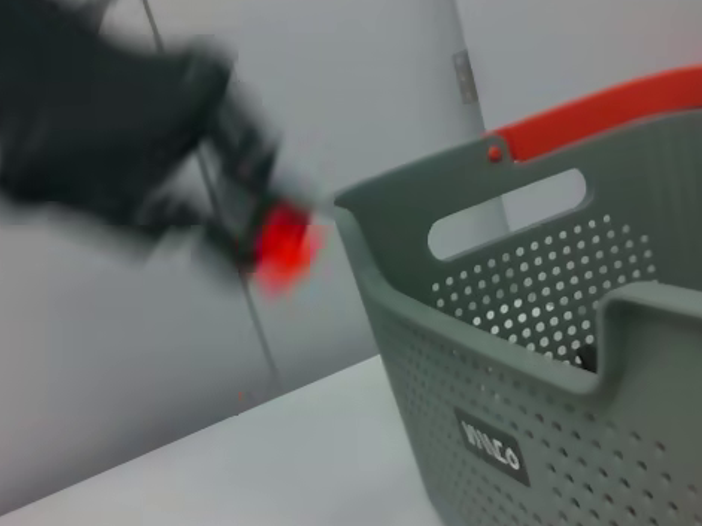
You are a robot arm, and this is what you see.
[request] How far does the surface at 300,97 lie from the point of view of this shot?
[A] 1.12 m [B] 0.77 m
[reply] [B] 0.77 m
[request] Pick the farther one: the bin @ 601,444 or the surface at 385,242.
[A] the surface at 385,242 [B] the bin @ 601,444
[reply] [A] the surface at 385,242
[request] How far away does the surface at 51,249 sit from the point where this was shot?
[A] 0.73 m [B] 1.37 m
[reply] [A] 0.73 m
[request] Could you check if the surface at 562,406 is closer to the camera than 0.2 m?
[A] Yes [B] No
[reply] [B] No
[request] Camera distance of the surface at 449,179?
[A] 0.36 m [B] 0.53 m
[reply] [B] 0.53 m
